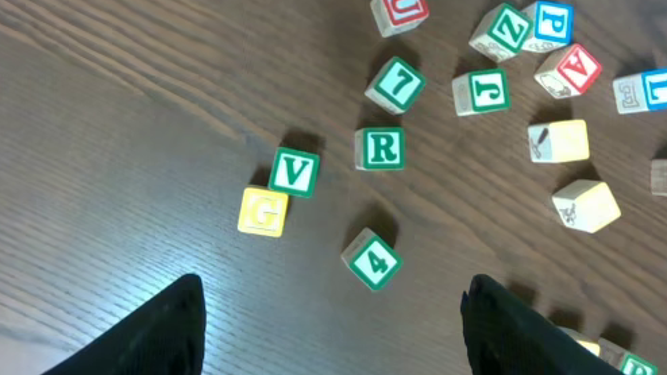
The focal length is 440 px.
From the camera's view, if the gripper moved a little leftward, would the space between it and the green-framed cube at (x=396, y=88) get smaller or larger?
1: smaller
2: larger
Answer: 2
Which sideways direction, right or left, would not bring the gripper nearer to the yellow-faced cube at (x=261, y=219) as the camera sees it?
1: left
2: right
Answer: 2
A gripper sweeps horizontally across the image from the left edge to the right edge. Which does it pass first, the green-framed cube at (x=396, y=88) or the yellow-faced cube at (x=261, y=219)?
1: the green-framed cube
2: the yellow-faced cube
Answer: 2
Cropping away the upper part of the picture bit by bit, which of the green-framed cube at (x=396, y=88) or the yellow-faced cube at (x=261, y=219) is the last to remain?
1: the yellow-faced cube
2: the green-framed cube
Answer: 1
